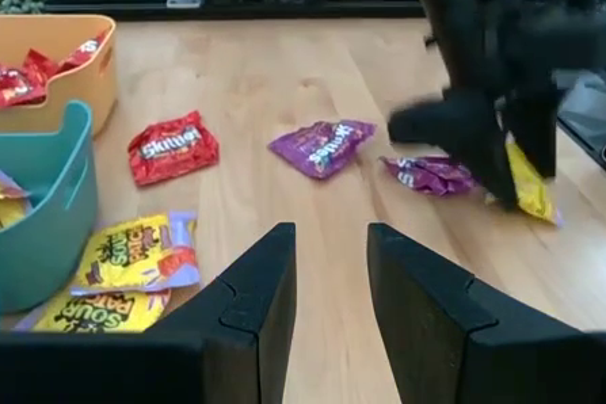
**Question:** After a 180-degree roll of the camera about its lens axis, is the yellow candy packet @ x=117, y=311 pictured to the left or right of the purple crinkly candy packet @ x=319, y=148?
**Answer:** Right.

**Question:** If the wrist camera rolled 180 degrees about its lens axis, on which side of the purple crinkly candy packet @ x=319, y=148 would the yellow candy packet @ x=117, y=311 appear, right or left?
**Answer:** Right.

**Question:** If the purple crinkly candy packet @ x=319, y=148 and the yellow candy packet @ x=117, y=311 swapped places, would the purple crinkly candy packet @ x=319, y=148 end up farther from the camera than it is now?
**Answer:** No.

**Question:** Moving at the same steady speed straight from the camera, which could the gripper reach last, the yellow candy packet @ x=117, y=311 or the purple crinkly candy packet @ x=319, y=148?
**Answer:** The purple crinkly candy packet.

